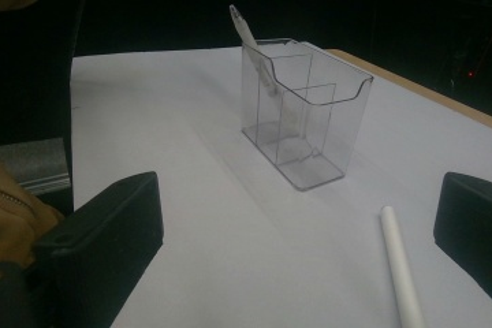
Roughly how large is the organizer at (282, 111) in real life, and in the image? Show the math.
Actual span ~ 12.4 cm
Edges: (277, 167), (313, 46)
Span in the image = sqrt((313 - 277)**2 + (167 - 46)**2) = 126 px
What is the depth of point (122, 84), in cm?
43.6
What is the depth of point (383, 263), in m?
0.216
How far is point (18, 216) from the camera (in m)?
0.199
